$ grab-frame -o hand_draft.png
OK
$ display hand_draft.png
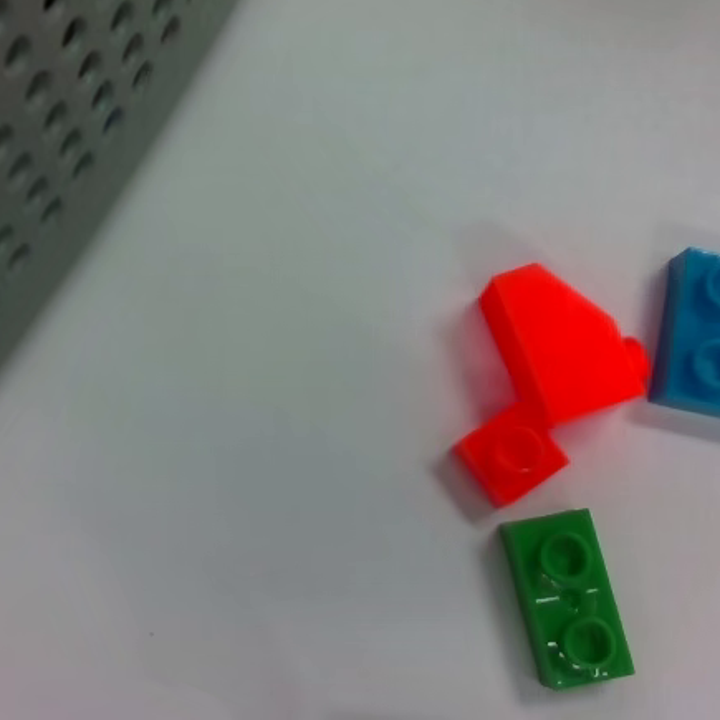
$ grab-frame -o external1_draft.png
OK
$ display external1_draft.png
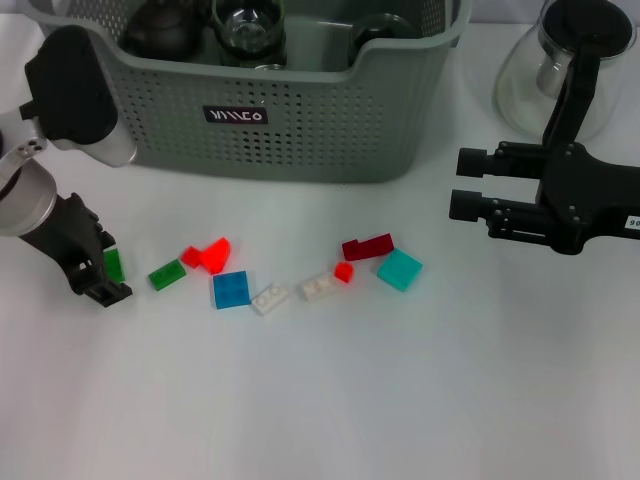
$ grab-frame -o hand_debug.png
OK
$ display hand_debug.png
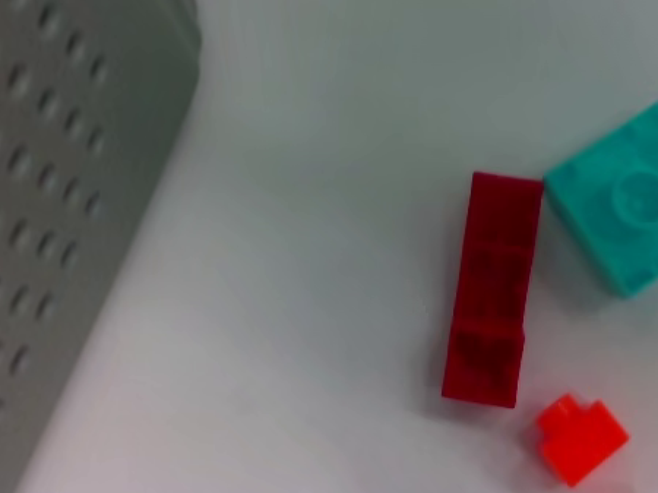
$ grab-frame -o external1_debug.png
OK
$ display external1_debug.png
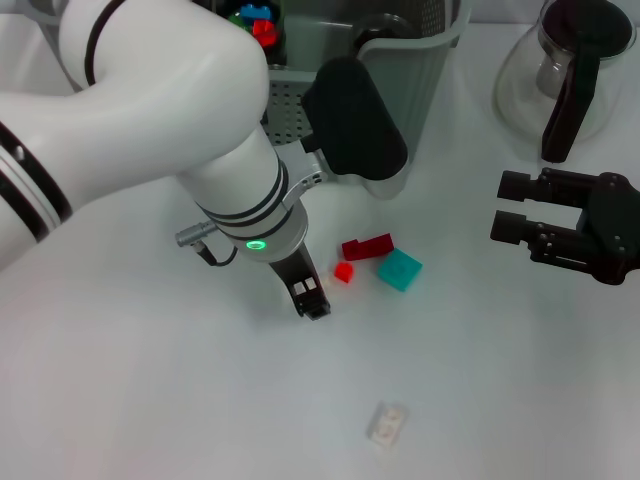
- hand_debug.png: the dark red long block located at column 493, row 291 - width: 1.5 cm
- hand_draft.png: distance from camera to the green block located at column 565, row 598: 19.1 cm
